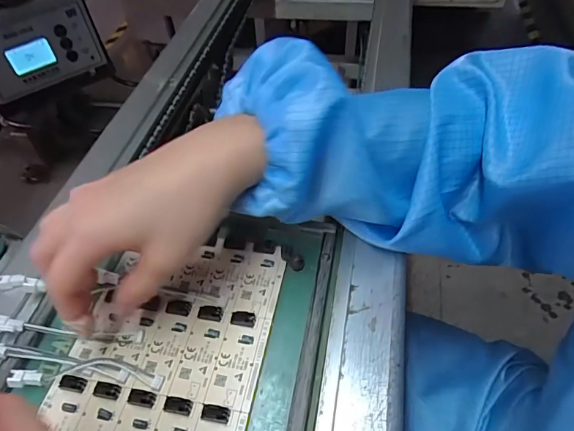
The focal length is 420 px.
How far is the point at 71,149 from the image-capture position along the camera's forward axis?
0.563m

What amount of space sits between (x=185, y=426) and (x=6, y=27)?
20.21 inches

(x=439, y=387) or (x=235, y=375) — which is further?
(x=439, y=387)

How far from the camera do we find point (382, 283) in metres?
0.297

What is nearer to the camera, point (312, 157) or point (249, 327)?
point (312, 157)

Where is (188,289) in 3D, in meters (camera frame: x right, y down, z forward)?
(-0.073, 0.055, 0.304)

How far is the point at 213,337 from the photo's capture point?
282mm

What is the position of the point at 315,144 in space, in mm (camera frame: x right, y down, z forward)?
(15, -38, 231)

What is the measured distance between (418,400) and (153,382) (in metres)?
0.315

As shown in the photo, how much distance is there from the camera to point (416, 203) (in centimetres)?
29.0

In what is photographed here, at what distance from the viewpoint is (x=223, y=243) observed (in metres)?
0.338

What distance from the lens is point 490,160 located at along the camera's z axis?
0.956 feet

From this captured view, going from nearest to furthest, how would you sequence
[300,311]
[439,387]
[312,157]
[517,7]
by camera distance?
[312,157], [300,311], [439,387], [517,7]

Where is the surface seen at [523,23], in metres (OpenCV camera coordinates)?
(0.988, -0.796, 1.866)

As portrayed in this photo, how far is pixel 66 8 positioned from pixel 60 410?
0.485 meters

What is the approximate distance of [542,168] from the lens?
10.34 inches

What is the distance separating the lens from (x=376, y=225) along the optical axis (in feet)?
1.004

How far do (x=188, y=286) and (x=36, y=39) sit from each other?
1.391 feet

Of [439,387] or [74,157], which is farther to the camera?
[74,157]

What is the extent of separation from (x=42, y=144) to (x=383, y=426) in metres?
0.534

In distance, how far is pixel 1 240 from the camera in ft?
1.132

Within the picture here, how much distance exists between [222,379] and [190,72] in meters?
0.389

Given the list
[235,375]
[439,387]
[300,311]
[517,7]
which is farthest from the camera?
[517,7]
